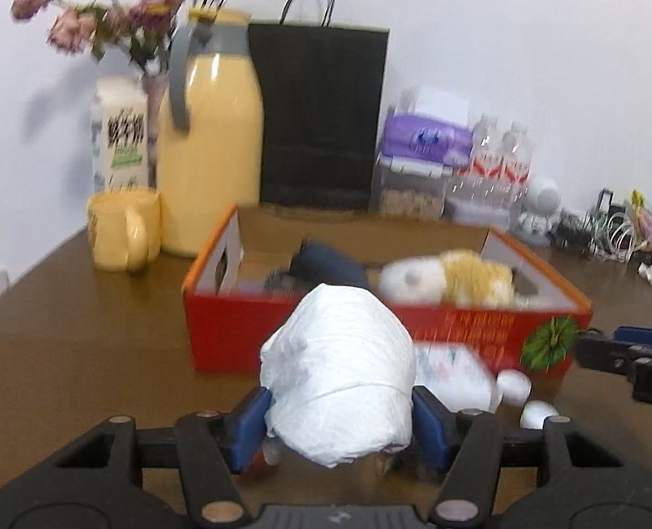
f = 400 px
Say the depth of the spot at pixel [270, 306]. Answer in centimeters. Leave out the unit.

25.9

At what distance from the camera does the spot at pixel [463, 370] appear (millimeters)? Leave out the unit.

247

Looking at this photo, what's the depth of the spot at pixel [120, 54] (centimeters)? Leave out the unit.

60.5

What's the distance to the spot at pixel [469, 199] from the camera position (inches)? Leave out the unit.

27.7

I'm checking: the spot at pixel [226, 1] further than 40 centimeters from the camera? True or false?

true

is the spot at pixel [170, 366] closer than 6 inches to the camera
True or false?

false

